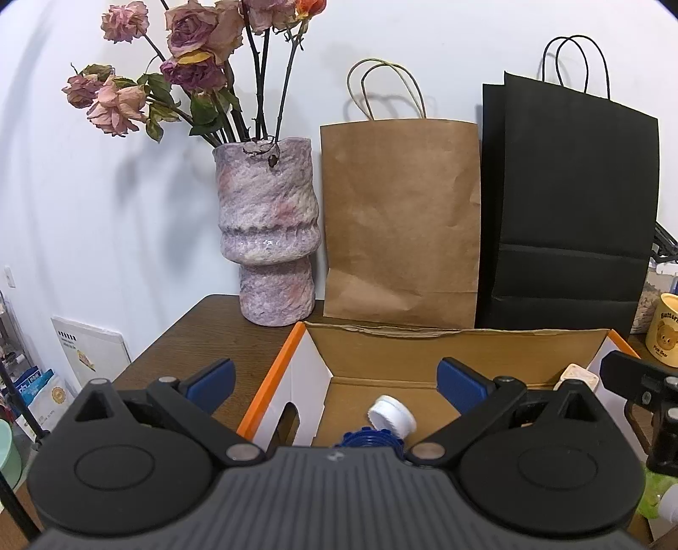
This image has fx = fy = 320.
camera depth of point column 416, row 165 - 358 millimetres
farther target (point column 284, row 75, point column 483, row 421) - point column 284, row 75
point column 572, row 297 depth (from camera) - 323 millimetres
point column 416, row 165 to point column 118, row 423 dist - 379 millimetres
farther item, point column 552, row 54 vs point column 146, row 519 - point column 552, row 54
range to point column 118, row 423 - 59 millimetres
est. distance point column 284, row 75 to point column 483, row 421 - 483 millimetres
